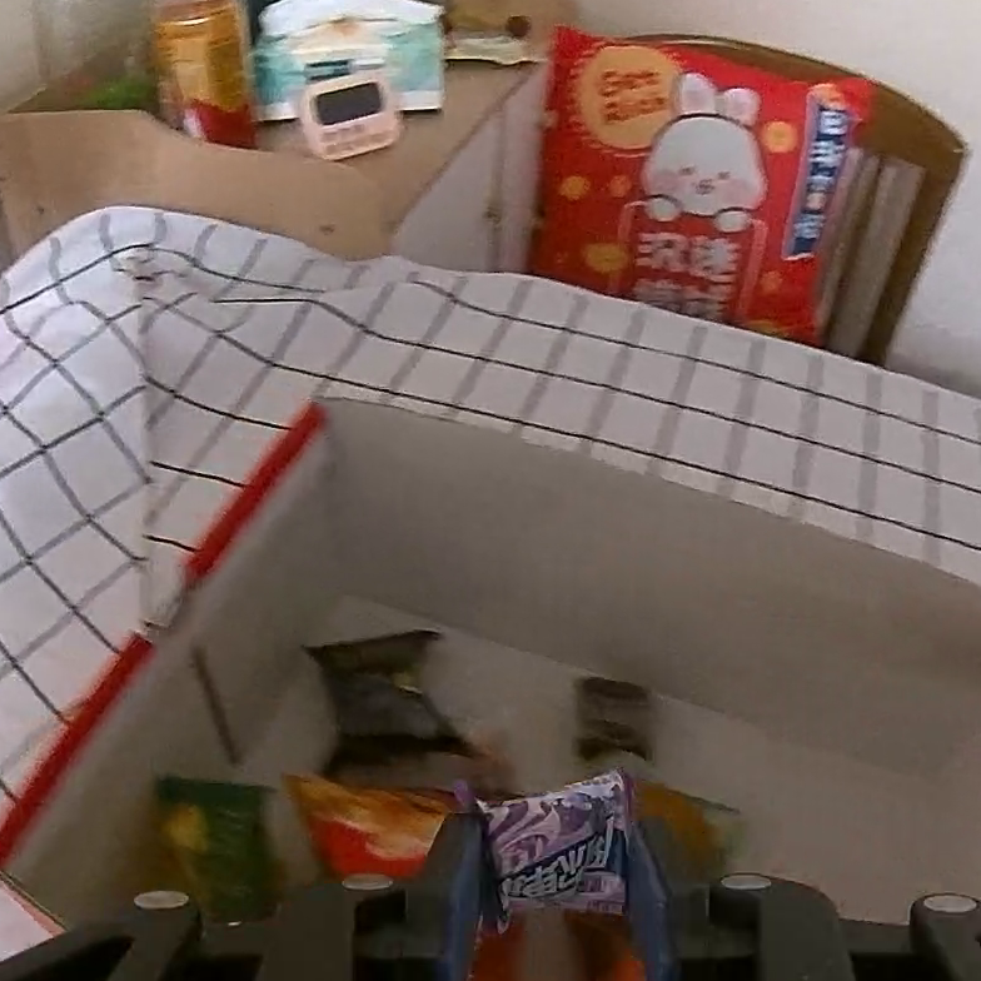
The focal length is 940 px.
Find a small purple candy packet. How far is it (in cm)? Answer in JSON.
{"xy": [561, 843], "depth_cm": 13.6}
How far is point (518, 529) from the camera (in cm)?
34.8
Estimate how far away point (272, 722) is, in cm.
36.1
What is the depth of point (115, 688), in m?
0.25
